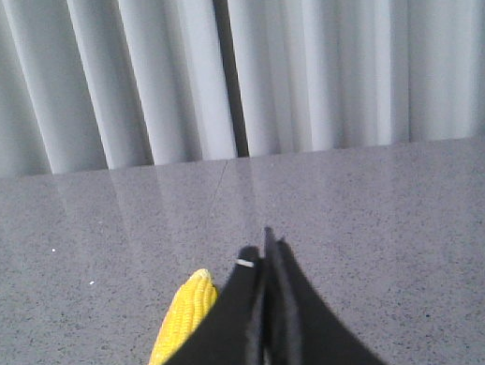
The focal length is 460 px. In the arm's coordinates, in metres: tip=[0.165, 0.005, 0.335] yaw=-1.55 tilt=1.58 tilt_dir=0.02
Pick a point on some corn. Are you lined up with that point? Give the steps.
Corn: at (183, 319)
Spot straight below the gripper: below the image
Offset right in the image ≈ -0.095 m
Offset up in the image ≈ 0.209 m
Image right, in the arm's axes = (cos(yaw), sin(yaw)) = (cos(-1.55), sin(-1.55)) = (0.021, -1.000)
Image up, in the arm's axes = (-sin(yaw), cos(yaw)) = (1.000, 0.021)
Move = offset right × image right + offset up × image up = -0.095 × (0.021, -1.000) + 0.209 × (1.000, 0.021) = (0.207, 0.099) m
Target = tip + move = (0.165, 0.005) + (0.207, 0.099) = (0.372, 0.104) m
Length of the move = √(0.207² + 0.099²) = 0.229 m
Lined up (within 0.02 m)? 0.229 ≥ 0.02, so no
